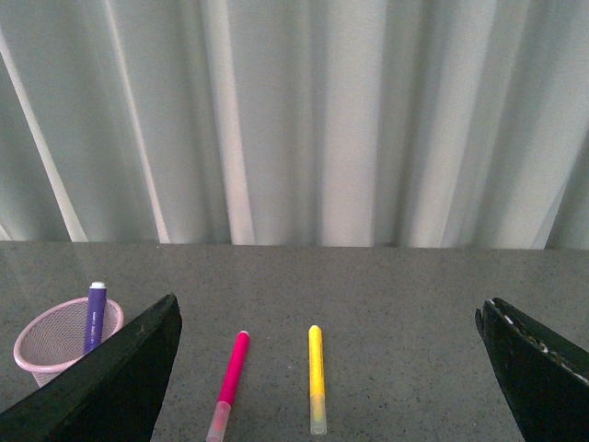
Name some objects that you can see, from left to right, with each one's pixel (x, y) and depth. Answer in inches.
purple marker: [97, 292], 14.1 in
pink marker: [226, 396], 14.9 in
yellow marker: [317, 408], 14.4 in
gray curtain: [330, 122], 21.8 in

